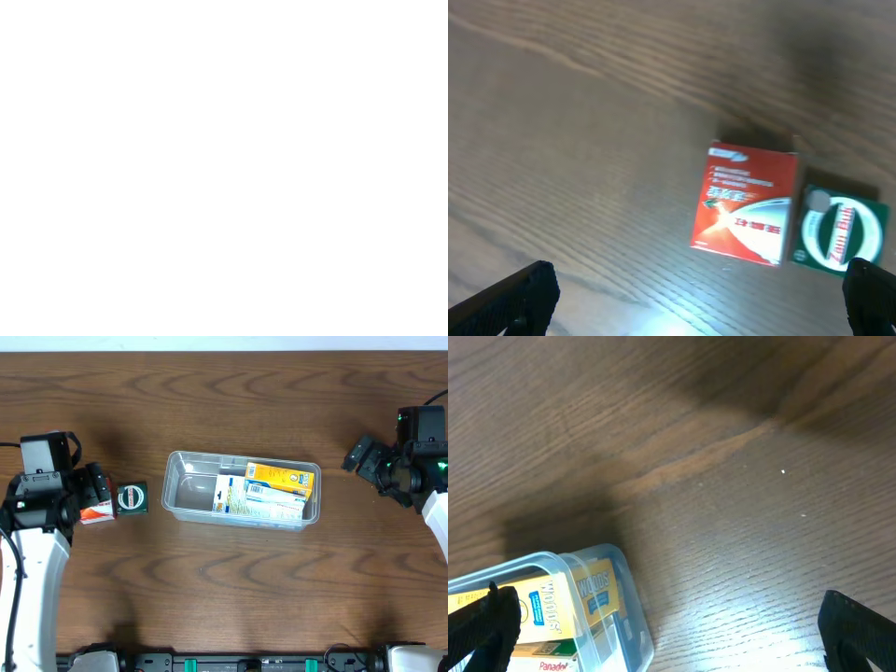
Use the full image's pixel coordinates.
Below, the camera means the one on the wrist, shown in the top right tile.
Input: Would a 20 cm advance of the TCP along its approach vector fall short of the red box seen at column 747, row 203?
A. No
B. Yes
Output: A.
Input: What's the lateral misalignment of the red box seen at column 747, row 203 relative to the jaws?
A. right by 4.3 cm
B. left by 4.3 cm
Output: A.
